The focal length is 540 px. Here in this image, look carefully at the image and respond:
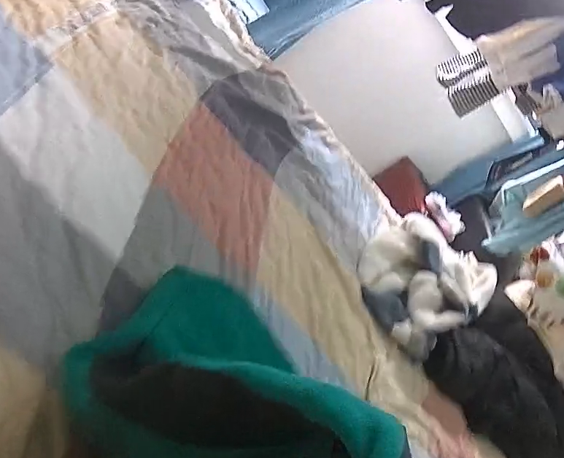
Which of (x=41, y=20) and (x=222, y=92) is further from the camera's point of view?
(x=222, y=92)

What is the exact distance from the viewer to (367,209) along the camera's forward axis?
121.3 centimetres

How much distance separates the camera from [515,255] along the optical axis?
7.182 feet

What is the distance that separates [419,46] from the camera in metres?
2.541

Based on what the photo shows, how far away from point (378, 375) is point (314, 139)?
56.3cm

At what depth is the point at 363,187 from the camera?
1.278m

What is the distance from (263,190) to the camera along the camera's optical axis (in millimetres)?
892

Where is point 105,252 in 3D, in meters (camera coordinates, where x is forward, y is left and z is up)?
(0.527, 0.177, -0.019)

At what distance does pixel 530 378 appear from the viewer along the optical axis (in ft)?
3.888

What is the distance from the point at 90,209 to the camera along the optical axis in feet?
1.782

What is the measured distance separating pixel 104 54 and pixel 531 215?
172.7 cm

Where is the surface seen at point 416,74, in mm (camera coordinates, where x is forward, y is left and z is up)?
(2633, -652, 794)

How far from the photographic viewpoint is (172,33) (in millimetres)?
897

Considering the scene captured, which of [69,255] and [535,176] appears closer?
[69,255]

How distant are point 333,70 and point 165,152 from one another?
2091 millimetres

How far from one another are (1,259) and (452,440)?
32.87 inches

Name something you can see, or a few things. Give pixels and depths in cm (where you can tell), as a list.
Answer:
- quilt (9,144): 48.4 cm
- green garment (228,392)

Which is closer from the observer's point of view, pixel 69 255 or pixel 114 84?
pixel 69 255
